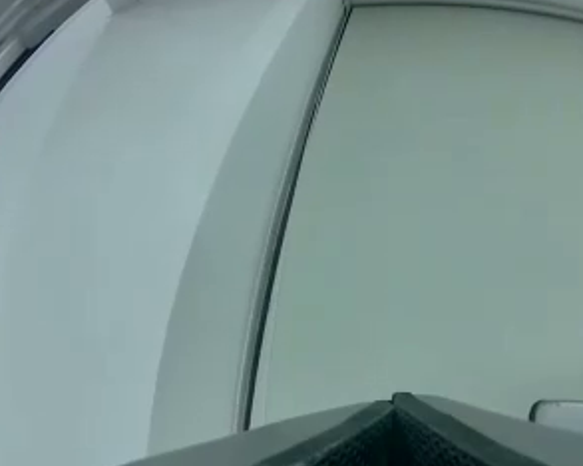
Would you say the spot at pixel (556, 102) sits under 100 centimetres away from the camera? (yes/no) yes
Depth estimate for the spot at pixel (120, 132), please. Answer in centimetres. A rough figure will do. I'd say 63 centimetres.
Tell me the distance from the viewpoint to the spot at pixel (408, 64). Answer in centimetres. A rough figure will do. Roughly 75 centimetres from the viewpoint.
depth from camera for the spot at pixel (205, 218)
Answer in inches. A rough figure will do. About 17 inches.
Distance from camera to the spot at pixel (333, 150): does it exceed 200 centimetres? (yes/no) no
